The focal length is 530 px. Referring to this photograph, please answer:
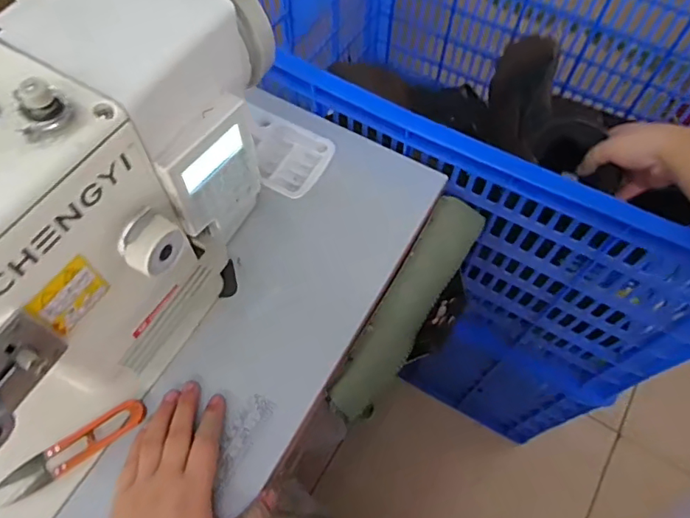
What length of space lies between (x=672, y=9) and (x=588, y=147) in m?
0.34

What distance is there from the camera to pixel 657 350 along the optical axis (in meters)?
0.64

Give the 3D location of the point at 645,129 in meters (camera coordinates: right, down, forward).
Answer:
(0.311, -0.134, 0.549)

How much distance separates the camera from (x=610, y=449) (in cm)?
120.7

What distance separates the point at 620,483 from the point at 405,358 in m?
0.97

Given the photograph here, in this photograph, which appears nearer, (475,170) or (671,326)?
(475,170)

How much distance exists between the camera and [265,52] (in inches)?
16.21

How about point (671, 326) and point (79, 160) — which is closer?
point (79, 160)

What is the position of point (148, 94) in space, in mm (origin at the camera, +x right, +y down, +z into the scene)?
(-117, -98, 318)

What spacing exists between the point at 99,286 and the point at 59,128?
0.12 meters

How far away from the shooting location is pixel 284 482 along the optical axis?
662 mm

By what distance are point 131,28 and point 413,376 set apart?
38.88 inches

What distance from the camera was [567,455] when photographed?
4.040 feet

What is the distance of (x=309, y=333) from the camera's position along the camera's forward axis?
63.1cm

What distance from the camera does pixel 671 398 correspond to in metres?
1.14

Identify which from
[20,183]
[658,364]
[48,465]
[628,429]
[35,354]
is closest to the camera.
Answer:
[20,183]

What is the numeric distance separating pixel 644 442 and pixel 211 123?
3.974ft

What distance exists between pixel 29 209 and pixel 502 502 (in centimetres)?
124.8

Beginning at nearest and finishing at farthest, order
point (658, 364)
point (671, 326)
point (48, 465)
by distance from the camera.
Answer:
point (48, 465)
point (671, 326)
point (658, 364)

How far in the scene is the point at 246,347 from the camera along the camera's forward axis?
612mm

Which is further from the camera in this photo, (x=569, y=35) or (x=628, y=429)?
(x=628, y=429)

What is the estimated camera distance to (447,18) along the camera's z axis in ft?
3.06

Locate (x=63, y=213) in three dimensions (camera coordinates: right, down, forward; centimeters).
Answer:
(-15.9, -2.6, 30.2)
